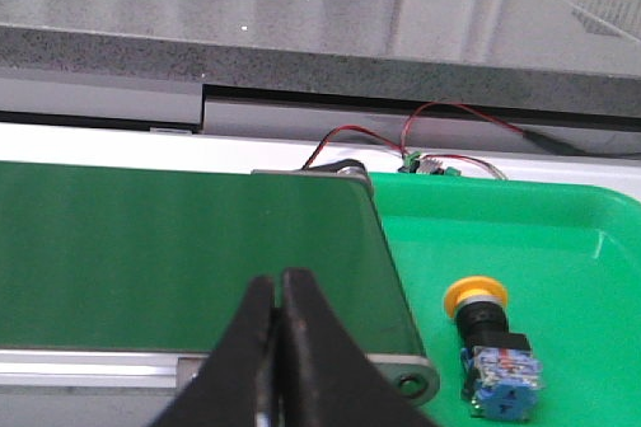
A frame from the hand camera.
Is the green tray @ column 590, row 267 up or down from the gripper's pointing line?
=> Down.
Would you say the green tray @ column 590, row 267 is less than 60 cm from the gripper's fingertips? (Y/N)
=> Y.
